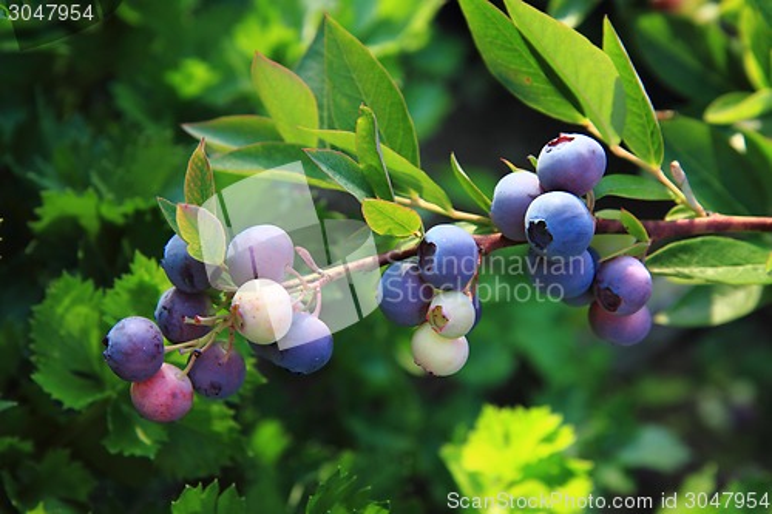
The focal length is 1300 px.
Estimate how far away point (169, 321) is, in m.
0.263
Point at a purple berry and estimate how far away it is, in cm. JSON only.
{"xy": [260, 253], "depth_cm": 25.4}
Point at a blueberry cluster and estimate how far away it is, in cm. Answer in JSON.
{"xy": [204, 324], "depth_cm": 25.6}
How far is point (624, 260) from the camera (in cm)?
27.4
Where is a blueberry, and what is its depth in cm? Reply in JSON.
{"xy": [572, 164], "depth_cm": 26.2}
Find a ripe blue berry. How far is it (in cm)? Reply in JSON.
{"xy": [513, 202], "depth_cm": 26.7}
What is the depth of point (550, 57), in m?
0.292
